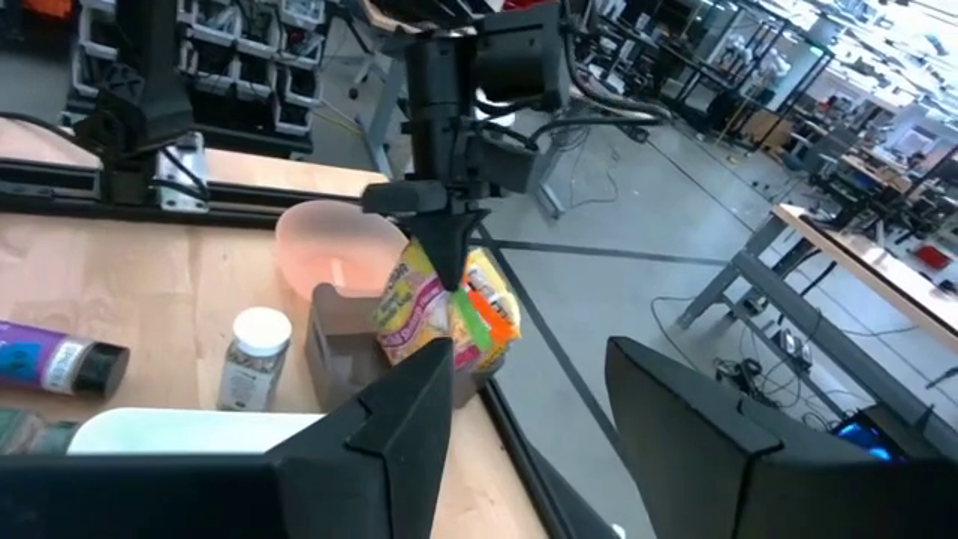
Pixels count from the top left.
At what distance from the camera does the dark lid at (101, 373) appear? I need it in centimeters. Just the number.
39.0
Measure the dark lid at (101, 373) for me, longest side. I need it in centimeters. Just the number.
4.2
